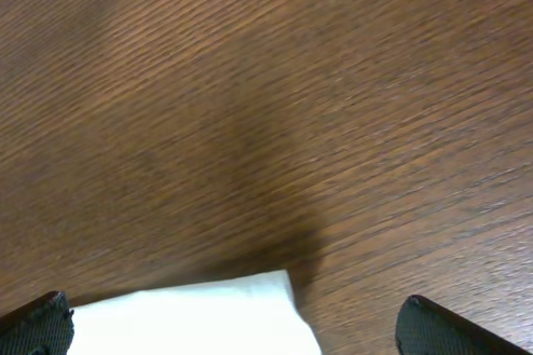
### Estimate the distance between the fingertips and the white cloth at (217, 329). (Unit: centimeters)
around 5.1 cm

